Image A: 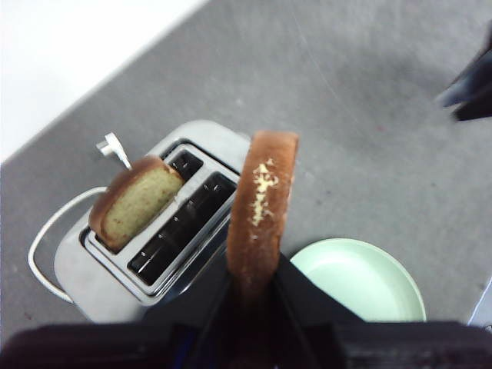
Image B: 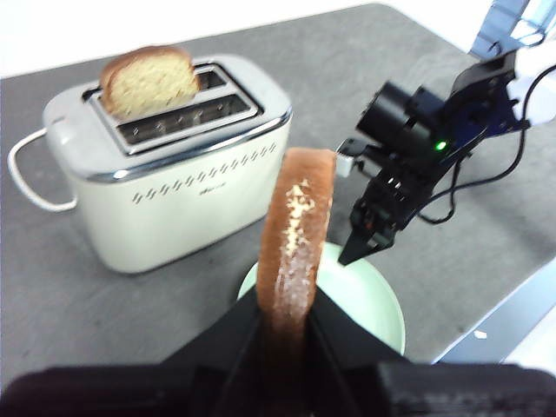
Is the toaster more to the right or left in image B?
Left
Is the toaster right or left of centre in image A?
Left
